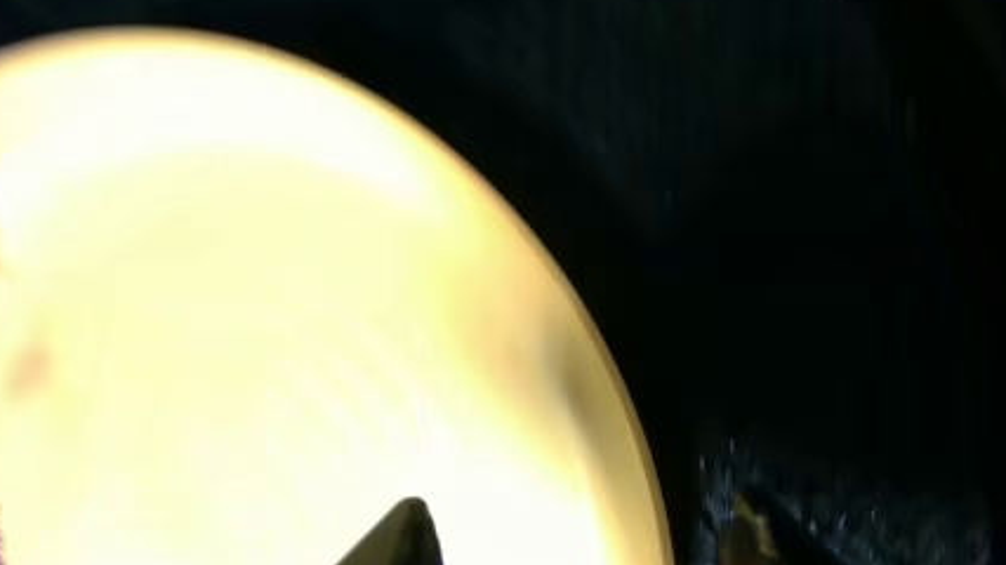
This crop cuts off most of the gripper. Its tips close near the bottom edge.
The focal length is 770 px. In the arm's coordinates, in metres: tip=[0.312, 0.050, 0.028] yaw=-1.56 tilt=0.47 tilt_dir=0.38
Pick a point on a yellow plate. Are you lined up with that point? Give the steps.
Yellow plate: pixel (203, 326)
Where the gripper would land: (590, 496)
Error right in the image: about -0.067 m
Error up in the image: about 0.026 m
Image right, in the arm's axes = (cos(yaw), sin(yaw)) = (cos(-1.56), sin(-1.56)) = (0.011, -1.000)
Image up, in the arm's axes = (-sin(yaw), cos(yaw)) = (1.000, 0.011)
Move = error right * image right + error up * image up = -0.067 * (0.011, -1.000) + 0.026 * (1.000, 0.011) = (0.025, 0.067) m
Goal = tip + move = (0.312, 0.050) + (0.025, 0.067) = (0.337, 0.117) m
Distance to move = sqrt(0.025^2 + 0.067^2) = 0.072 m
Lined up (within 0.02 m)? 0.072 >= 0.02, so no
